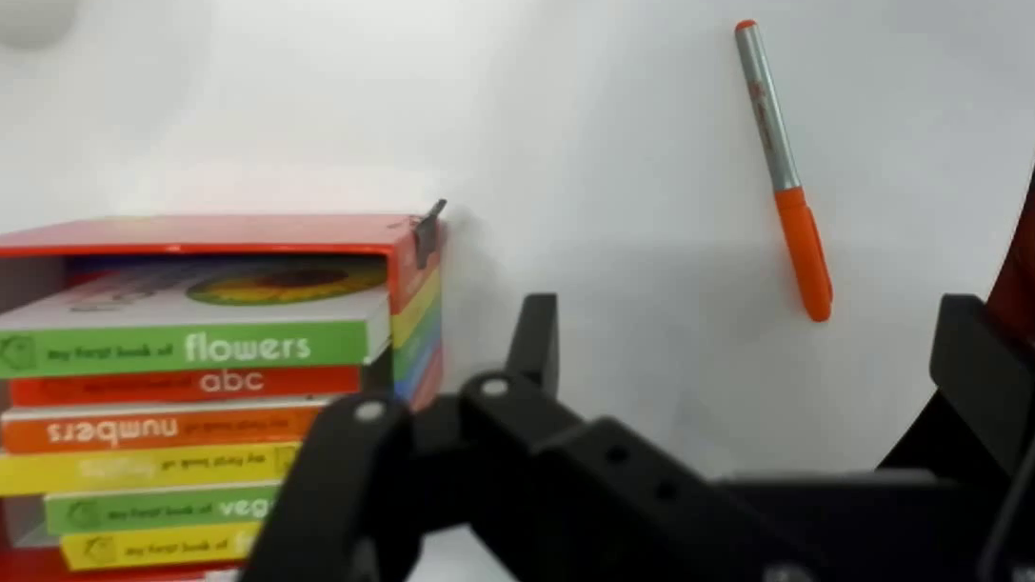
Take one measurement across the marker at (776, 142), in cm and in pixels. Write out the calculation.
True size ≈ 14.1 cm
Edges: (743, 20), (824, 320)
Size in pixels = sqrt((824 - 743)^2 + (320 - 20)^2) = 311 px
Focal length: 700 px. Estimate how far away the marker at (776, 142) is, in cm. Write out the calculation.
Distance from the camera = focal length * true size / size in pixels = 700 * 14.1 / 311 = 31.7 cm
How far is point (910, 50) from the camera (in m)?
0.320
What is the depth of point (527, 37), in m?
0.302
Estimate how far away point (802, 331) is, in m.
0.332
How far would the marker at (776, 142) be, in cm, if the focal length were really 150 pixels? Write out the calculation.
Distance from the camera = focal length * true size / size in pixels = 150 * 14.1 / 311 = 6.8 cm
